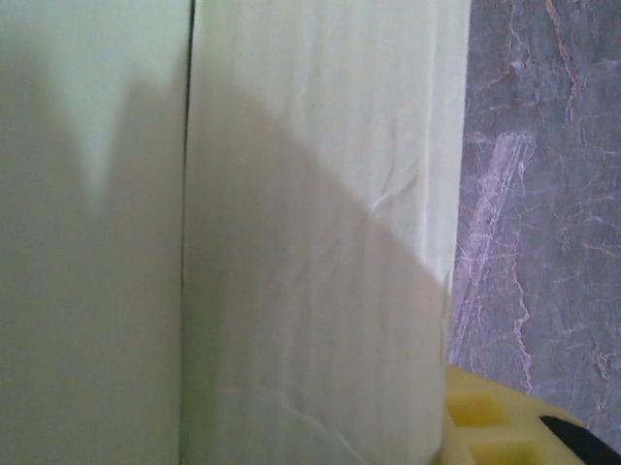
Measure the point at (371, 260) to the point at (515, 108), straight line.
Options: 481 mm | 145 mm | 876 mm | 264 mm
145 mm
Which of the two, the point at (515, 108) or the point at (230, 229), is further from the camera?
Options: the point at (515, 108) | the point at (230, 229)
the point at (515, 108)
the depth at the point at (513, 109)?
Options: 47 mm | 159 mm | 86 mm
159 mm
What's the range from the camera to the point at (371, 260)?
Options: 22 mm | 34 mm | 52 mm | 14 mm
52 mm
